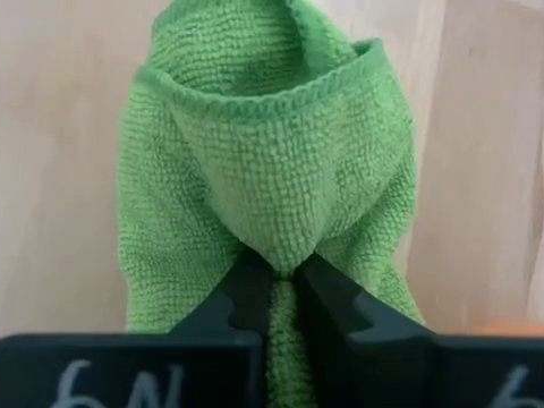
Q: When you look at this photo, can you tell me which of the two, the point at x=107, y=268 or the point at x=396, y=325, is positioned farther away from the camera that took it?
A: point at x=107, y=268
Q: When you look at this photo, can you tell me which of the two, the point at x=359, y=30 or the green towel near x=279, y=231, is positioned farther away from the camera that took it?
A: point at x=359, y=30
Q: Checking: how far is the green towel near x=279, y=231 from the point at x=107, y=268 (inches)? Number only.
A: 2.8
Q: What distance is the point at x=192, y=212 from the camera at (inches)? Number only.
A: 3.9
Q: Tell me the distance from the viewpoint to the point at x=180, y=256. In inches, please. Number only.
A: 4.1
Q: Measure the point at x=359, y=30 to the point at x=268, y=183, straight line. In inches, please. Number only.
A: 4.3
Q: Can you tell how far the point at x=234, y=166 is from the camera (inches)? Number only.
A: 3.4
